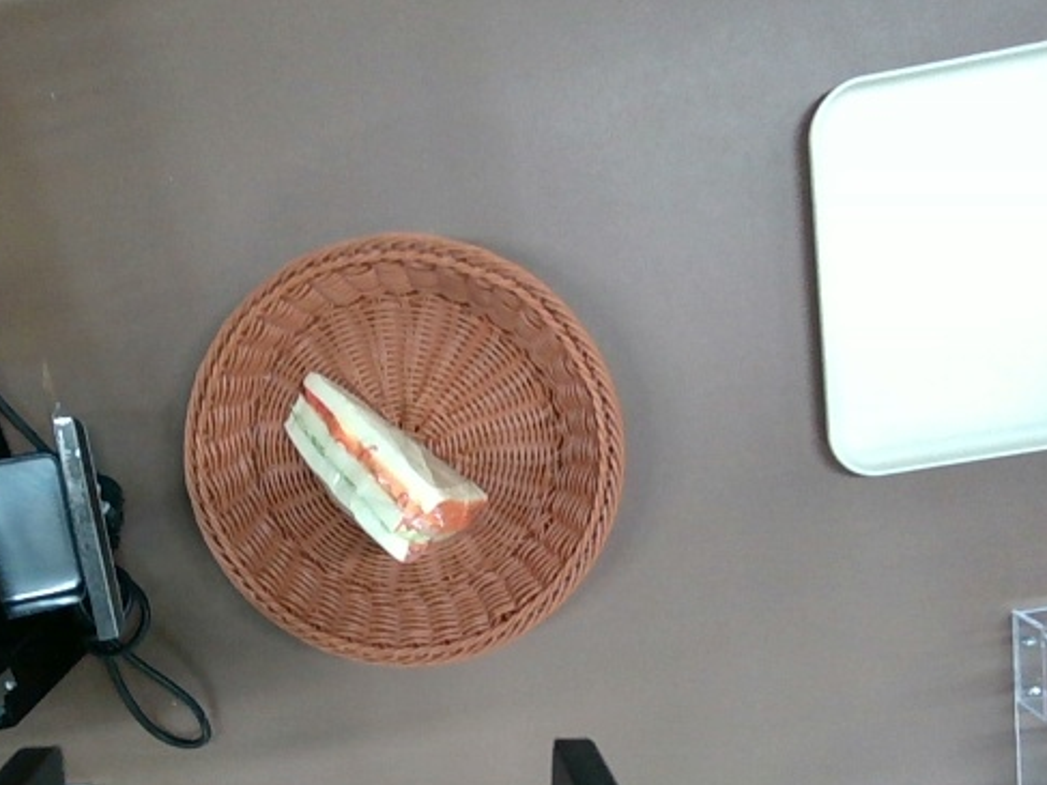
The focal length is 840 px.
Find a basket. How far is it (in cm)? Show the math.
Position in the image: (527, 360)
Opposite edges: (183, 450), (622, 450)
Size in pixels = 622 − 183 = 439 px
Real size ≈ 29.4 cm
Distance from the camera = focal length × real size / size in pixels = 840 × 29.4 / 439 = 56.3 cm
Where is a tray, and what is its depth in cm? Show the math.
Position in the image: (964, 272)
Opposite edges: (953, 60), (970, 460)
Size in pixels = √((970 − 953)² + (460 − 60)²) = 400 px
Real size ≈ 26.6 cm
Distance from the camera = focal length × real size / size in pixels = 840 × 26.6 / 400 = 55.9 cm
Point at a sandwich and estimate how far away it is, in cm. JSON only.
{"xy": [383, 467], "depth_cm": 52.0}
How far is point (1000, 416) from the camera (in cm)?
58.2
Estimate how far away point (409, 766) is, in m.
0.671
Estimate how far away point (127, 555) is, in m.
0.636
